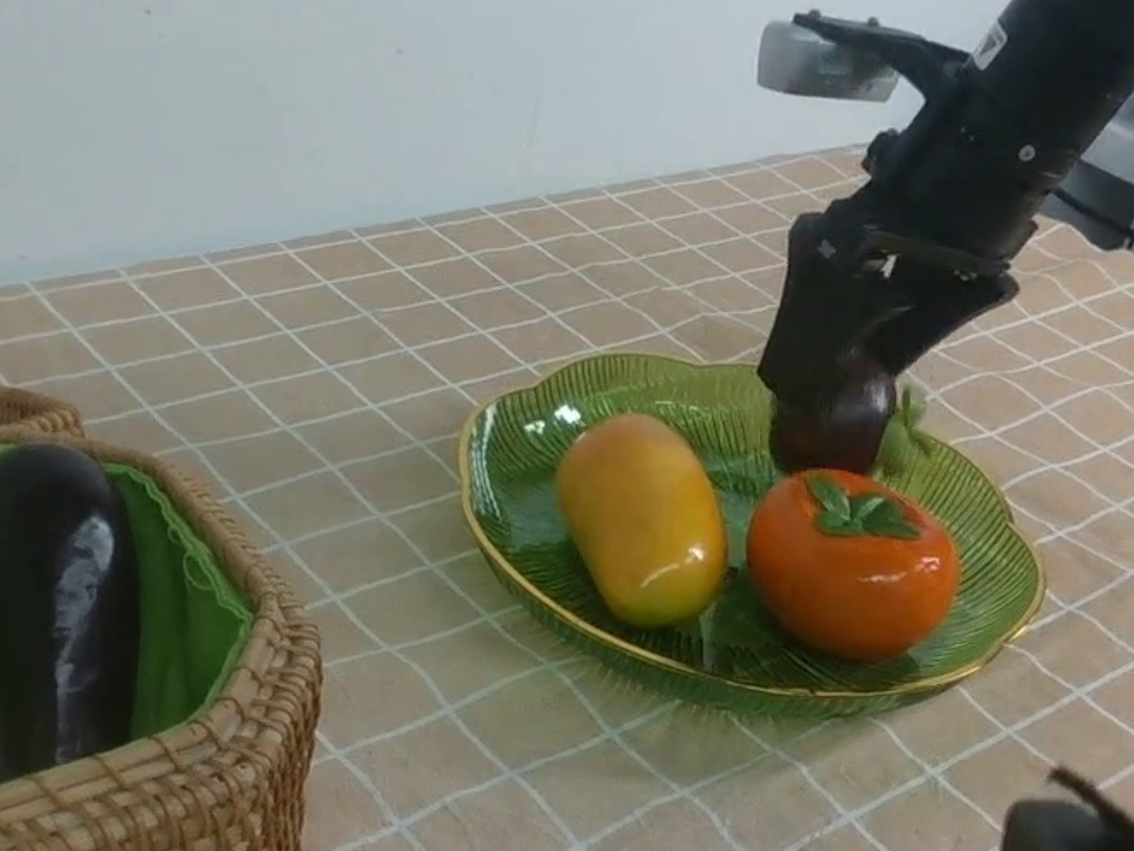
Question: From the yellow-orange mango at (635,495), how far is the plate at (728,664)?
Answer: The distance is about 77 millimetres.

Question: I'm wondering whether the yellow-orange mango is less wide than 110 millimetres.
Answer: Yes.

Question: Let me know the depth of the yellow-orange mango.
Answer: Somewhere near 623 millimetres.

